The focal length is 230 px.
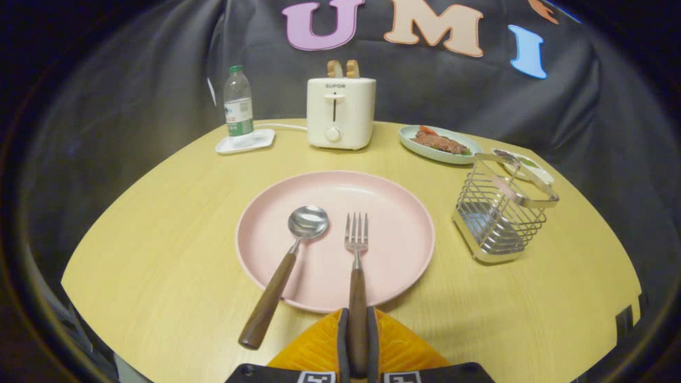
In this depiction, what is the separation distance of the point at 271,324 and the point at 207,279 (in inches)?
3.53

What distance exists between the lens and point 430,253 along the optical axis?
0.175 m

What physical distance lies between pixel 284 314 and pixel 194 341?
0.094 meters

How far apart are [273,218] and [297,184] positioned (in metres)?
0.065

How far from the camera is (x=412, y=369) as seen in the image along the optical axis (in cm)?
5.8

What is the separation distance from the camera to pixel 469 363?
48mm

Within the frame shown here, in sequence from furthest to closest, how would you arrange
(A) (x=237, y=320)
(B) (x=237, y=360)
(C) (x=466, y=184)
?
(C) (x=466, y=184)
(A) (x=237, y=320)
(B) (x=237, y=360)

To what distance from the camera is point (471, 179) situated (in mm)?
224

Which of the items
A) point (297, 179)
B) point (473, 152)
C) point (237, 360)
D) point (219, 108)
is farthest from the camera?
point (219, 108)

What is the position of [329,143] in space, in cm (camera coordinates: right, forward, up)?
(-2.3, 42.6, 10.6)

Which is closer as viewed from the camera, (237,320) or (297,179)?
(237,320)

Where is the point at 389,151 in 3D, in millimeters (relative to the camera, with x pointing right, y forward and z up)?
(100, 455, 96)

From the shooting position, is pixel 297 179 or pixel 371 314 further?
pixel 297 179

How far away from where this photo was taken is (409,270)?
183 mm

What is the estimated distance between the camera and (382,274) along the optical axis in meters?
0.185

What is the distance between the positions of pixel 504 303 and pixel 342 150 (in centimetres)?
39.9

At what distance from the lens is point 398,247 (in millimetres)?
214

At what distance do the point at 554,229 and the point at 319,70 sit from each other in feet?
2.796

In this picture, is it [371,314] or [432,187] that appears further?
[432,187]

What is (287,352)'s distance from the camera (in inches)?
2.99

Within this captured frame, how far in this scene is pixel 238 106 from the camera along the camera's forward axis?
41.5 cm

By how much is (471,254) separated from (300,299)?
7.32 inches

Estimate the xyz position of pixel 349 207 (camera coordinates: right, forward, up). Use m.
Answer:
(0.011, 0.273, -0.021)
